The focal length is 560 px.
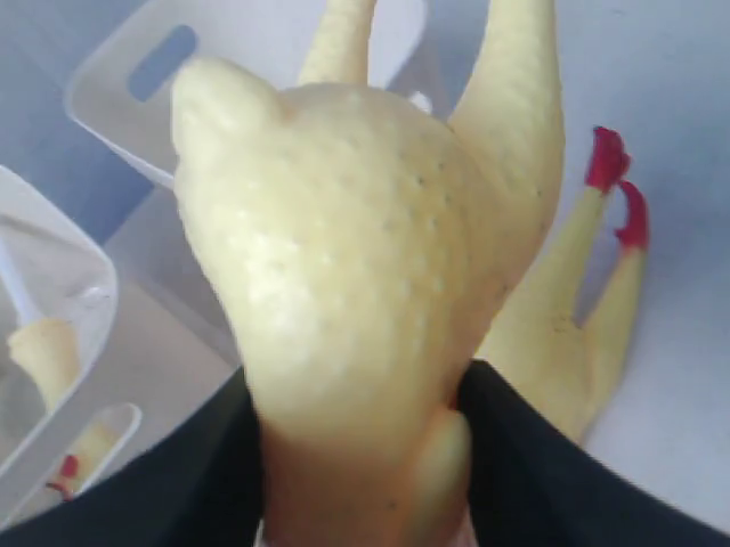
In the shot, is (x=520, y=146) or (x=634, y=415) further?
(x=634, y=415)

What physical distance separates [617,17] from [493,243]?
1.476 feet

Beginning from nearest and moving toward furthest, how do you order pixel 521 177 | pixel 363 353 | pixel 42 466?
pixel 363 353 → pixel 521 177 → pixel 42 466

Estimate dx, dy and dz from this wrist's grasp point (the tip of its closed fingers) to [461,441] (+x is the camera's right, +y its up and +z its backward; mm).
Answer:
(15, -1, 23)

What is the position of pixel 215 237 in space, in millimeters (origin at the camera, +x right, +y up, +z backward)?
(-24, 2, -91)

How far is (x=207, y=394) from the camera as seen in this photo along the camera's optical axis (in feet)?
1.136

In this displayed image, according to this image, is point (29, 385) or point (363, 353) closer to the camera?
point (363, 353)

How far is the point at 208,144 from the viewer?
0.311 ft

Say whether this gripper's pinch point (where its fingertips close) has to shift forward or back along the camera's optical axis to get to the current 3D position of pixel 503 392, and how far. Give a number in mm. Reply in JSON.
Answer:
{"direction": "back", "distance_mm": 20}

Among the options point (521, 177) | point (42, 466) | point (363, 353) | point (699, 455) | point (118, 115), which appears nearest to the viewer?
point (363, 353)

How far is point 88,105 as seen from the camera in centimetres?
40.9

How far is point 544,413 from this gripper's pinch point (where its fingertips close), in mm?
165

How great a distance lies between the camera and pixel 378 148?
0.092 metres

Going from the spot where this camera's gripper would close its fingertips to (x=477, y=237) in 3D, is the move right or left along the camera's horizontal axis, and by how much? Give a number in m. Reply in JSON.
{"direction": "right", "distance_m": 0.019}

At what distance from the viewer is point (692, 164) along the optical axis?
0.371 metres

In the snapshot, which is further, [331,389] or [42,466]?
[42,466]

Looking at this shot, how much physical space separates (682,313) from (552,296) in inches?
4.62

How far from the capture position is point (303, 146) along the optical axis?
9.1cm

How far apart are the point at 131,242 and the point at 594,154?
1.333ft

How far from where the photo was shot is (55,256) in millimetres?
465

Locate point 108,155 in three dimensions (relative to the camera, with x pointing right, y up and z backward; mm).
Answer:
(-290, 105, -645)

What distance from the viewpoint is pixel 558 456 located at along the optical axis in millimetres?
80

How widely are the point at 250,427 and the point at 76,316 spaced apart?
45.6cm

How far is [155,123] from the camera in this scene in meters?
0.463

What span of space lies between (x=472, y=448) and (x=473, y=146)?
0.057 m

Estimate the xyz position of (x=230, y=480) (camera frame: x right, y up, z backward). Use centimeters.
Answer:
(-1.9, -3.3, -8.0)

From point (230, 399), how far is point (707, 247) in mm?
334
